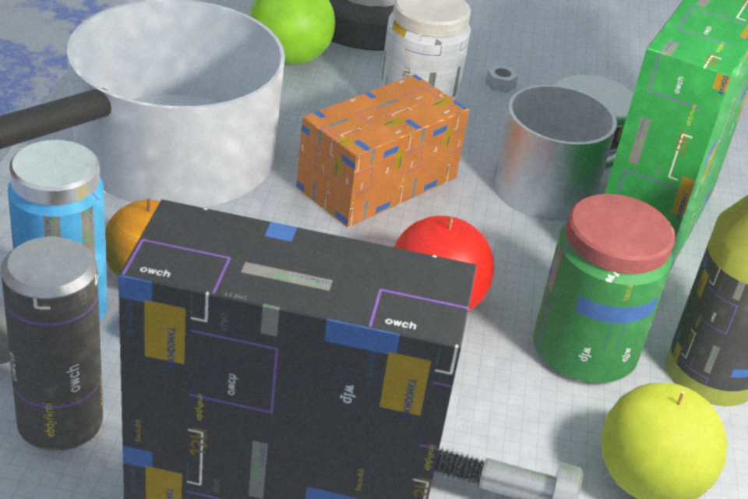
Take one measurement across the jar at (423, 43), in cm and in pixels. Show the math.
Actual size ≈ 6.9 cm
Edge pixels: (387, 37), (466, 51)
Size in the image = sqrt((466 - 387)^2 + (51 - 37)^2) = 80 px
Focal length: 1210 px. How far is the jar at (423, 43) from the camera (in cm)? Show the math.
Distance = focal length * actual size / size in the image = 1210 * 6.9 / 80 = 104.4 cm
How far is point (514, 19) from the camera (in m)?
1.268
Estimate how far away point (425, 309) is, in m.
0.556
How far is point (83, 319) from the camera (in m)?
0.690
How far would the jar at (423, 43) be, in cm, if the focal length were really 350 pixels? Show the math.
Distance = focal length * actual size / size in the image = 350 * 6.9 / 80 = 30.2 cm
